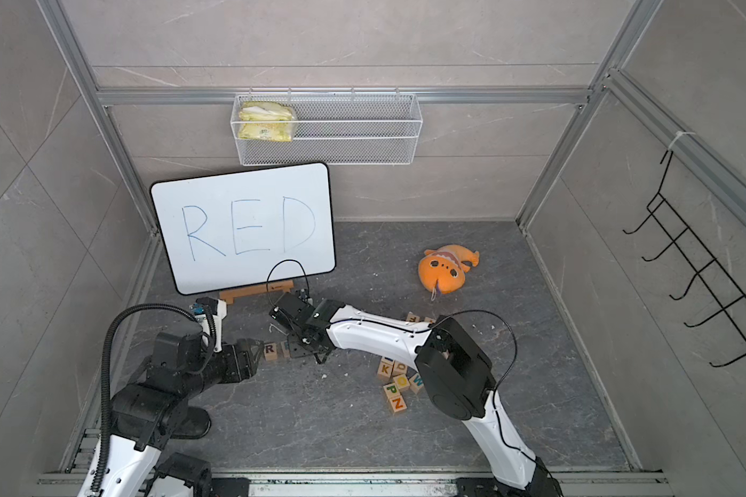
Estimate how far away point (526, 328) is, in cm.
99.4
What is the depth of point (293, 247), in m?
1.00
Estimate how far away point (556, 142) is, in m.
1.06
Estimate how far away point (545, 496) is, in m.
0.75
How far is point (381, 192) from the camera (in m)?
1.20
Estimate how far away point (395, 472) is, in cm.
79.2
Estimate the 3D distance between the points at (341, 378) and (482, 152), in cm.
72.0
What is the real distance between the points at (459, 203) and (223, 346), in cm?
89.3
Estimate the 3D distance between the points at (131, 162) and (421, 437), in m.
1.02
